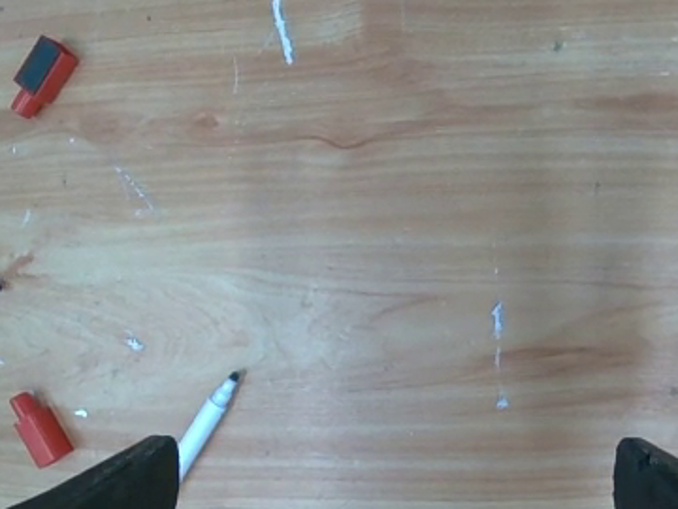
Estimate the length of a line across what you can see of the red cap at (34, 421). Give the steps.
Actual span ≈ 3.3 cm
Endpoints: (20, 395), (56, 459)
Apparent span = √((56 − 20)² + (459 − 395)²) = 73 px
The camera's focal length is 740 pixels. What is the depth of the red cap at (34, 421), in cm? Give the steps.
Depth = focal length × actual span ÷ apparent span = 740 × 3.3 ÷ 73 = 33.5 cm
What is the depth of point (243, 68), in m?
0.295
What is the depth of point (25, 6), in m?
0.312
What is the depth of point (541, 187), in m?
0.277
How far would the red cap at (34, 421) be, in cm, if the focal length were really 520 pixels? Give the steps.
Depth = focal length × actual span ÷ apparent span = 520 × 3.3 ÷ 73 = 23.5 cm
